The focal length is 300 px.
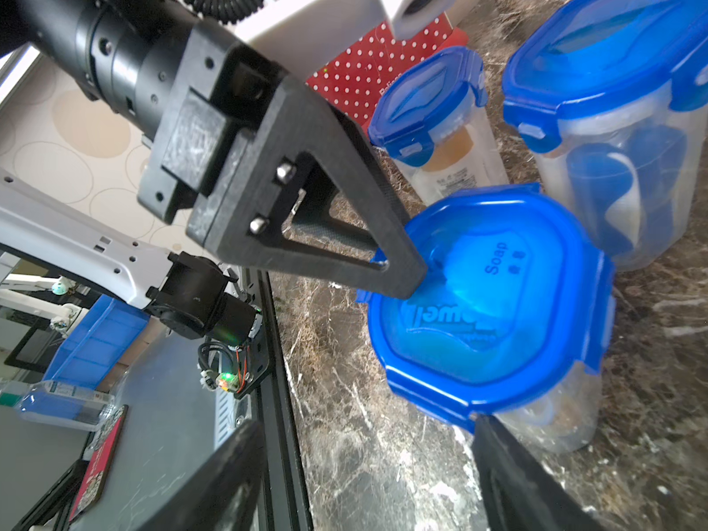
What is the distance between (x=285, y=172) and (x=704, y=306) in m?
0.249

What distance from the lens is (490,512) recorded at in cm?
8.2

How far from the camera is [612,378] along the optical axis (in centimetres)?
18.0

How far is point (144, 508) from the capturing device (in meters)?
0.425

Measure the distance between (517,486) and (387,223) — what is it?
79 millimetres

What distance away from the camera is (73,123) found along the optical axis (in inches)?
21.13

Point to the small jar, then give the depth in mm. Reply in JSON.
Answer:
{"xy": [445, 151], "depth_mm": 211}

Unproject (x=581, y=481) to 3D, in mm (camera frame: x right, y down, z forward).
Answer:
(133, 117, 167)

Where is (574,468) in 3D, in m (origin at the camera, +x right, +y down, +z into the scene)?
(0.132, 0.113, 0.171)

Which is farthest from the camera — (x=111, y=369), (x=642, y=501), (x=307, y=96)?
(x=111, y=369)

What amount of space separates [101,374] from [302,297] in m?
0.619

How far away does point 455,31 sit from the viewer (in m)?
0.464

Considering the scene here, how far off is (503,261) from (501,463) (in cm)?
6.1

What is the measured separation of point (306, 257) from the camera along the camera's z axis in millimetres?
116

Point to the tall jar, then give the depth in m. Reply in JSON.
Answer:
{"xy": [625, 174], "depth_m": 0.143}

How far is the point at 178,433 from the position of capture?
0.467 metres

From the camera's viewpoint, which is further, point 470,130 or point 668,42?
point 470,130

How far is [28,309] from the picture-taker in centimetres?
107.2

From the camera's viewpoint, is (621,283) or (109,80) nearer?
(109,80)
